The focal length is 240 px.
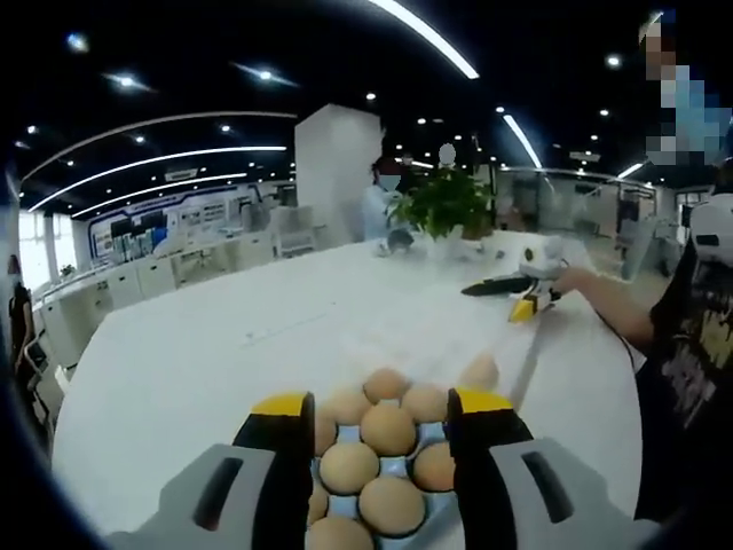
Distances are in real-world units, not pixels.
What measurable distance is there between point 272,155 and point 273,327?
210.56 inches

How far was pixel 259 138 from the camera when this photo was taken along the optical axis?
12.162 ft

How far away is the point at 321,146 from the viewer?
314.8cm

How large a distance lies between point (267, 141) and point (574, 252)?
198.81 inches

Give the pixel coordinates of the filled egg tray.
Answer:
[378, 510]

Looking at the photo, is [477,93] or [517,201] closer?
[477,93]

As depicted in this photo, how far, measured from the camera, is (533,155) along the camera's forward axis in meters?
4.23

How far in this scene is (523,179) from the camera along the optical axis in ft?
15.24

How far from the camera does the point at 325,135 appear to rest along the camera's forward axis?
9.961 feet

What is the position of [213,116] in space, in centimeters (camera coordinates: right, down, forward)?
(-253.8, -255.4, 249.8)

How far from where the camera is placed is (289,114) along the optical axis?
3.20 m

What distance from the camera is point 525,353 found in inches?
10.06

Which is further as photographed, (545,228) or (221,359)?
(545,228)

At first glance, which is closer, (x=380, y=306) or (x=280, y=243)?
(x=380, y=306)

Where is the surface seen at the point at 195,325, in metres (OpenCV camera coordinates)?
(-0.410, 0.105, 0.432)

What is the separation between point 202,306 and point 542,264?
79.9 centimetres

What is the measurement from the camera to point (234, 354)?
33.9 cm

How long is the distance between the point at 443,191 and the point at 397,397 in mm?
723
